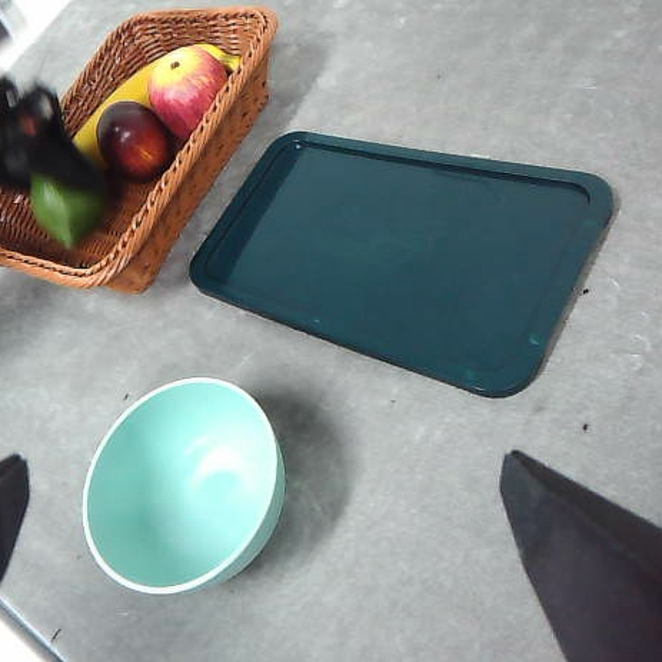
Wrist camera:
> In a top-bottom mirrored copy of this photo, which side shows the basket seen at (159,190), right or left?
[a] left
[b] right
[a] left
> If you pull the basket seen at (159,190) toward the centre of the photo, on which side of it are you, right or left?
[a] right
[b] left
[a] right
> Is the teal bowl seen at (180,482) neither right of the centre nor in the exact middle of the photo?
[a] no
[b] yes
[b] yes
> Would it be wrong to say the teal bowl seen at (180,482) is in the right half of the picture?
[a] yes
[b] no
[a] yes
